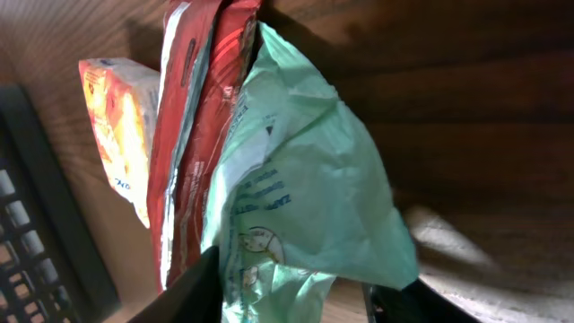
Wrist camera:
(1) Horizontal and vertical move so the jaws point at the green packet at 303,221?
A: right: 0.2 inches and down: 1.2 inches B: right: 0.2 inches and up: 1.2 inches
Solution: B
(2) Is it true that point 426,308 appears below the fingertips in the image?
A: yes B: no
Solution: A
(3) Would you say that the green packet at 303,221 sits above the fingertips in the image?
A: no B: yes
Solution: B
